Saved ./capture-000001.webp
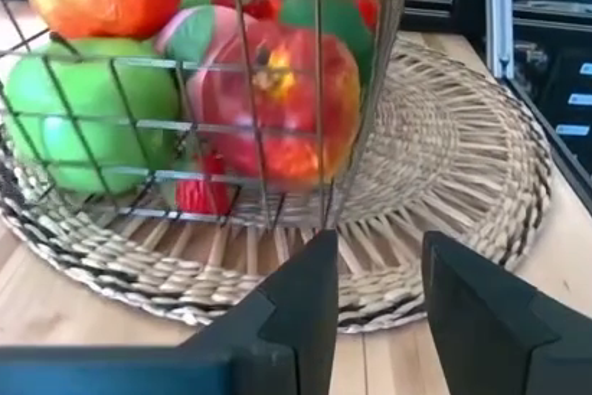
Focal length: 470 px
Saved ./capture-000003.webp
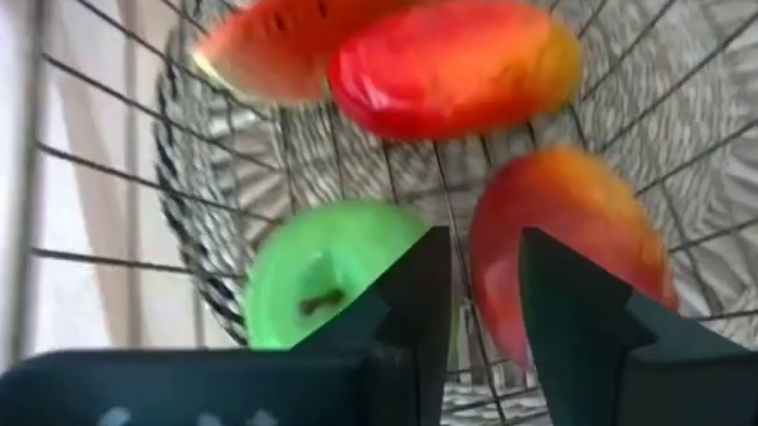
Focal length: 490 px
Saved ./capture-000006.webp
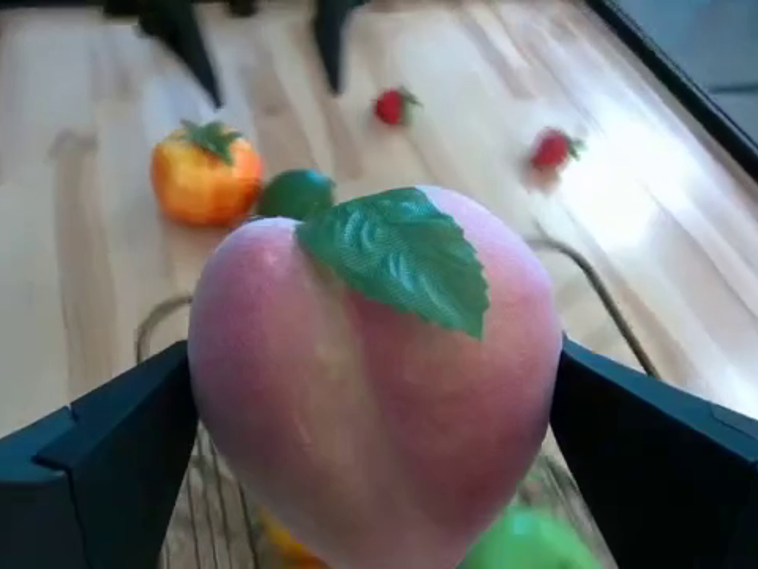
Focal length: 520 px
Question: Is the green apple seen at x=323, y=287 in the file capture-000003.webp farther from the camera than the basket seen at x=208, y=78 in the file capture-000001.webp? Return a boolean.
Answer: False

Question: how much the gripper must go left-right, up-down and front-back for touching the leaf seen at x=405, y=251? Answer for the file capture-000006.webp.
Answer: Right by 0.0 inches / up by 1.2 inches / back by 0.6 inches.

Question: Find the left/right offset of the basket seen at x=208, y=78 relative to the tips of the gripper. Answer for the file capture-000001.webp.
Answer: Left by 2.7 inches.

